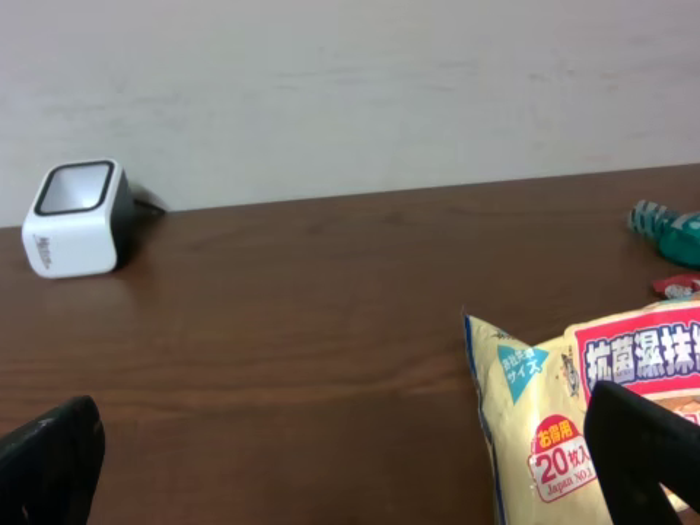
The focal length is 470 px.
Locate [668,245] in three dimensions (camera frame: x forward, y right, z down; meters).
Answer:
(0.444, 0.294, -0.016)

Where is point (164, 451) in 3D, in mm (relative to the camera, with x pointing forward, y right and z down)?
(292, -117, 119)

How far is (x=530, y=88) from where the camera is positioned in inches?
22.45

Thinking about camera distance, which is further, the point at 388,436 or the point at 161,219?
the point at 161,219

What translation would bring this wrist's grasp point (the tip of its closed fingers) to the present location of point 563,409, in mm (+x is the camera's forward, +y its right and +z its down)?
(139, 107, 37)

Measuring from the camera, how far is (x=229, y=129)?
0.56 metres

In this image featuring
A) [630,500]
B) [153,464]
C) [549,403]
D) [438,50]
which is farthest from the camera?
[438,50]

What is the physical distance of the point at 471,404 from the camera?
12.38 inches

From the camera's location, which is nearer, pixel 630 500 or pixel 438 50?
pixel 630 500

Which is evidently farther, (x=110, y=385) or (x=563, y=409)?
(x=110, y=385)

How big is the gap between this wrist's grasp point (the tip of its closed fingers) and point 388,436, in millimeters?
215

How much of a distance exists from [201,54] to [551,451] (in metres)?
0.50

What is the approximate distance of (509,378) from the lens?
242 mm

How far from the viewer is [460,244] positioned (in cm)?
49.7

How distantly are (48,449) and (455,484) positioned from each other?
9.40 inches

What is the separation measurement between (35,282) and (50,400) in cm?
19.2

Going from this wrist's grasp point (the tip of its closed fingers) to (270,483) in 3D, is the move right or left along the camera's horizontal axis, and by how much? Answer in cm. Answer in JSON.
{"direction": "left", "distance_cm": 4.3}

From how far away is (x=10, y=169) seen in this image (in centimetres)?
56.2

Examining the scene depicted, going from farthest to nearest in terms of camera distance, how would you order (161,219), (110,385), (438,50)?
(161,219) → (438,50) → (110,385)

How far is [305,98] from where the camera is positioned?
550 millimetres

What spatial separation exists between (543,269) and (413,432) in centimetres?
22.9

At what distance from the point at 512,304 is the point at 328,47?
13.39 inches

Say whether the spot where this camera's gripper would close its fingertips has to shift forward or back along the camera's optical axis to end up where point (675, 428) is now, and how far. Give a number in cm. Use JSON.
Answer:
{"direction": "back", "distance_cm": 2.2}

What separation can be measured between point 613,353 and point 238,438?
0.22 m

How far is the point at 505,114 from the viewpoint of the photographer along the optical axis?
584 mm

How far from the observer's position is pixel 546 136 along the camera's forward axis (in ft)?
1.98

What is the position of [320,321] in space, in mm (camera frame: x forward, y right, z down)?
(396, -26, 49)
